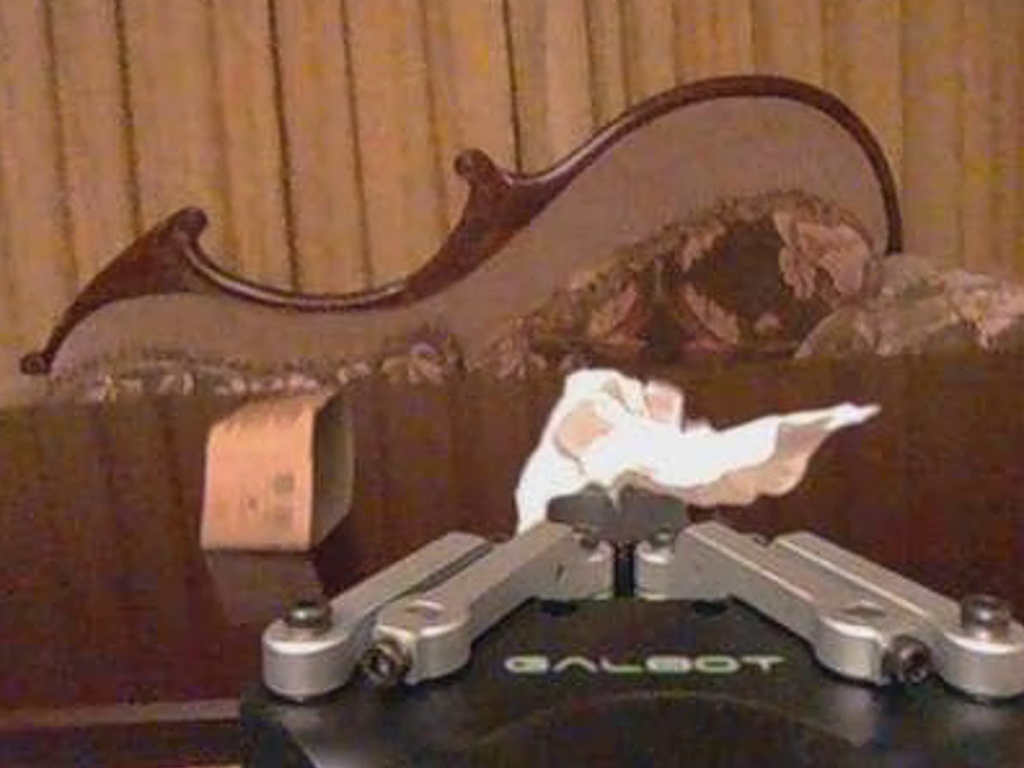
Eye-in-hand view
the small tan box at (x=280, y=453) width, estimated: 7.2 centimetres
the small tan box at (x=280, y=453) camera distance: 48.1 centimetres
